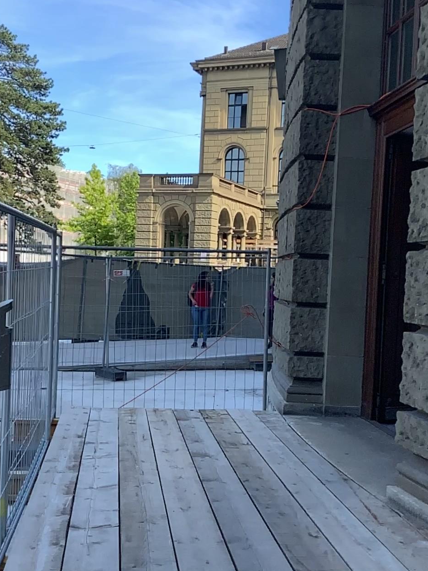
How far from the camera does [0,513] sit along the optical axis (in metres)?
3.77

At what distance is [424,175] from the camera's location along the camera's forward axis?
14.6 ft

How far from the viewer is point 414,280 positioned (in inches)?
178

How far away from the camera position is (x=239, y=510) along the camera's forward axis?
4.34m

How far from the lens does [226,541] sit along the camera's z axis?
3.87m

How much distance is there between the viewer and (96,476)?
494cm

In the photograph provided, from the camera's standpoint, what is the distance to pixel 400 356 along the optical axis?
4600 mm

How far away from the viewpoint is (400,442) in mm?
4535
